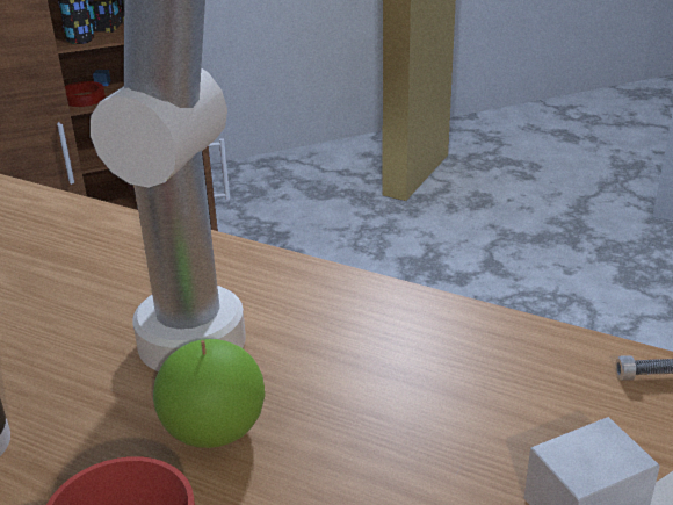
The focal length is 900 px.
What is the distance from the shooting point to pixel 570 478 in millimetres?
535

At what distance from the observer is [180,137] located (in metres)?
0.595

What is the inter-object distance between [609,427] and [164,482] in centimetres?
28.0

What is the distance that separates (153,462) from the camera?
1.646 ft

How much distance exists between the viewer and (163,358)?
68.9 cm

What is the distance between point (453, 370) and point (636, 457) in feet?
0.590

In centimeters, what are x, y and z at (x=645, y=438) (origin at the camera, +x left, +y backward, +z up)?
(-22.0, -62.8, -13.2)

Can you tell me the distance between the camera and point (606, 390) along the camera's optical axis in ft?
2.204

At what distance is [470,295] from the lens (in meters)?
2.275

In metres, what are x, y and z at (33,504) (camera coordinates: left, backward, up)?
(0.198, -0.596, -0.164)

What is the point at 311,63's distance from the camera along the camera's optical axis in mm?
2890

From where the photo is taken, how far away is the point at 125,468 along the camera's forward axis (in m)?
0.506
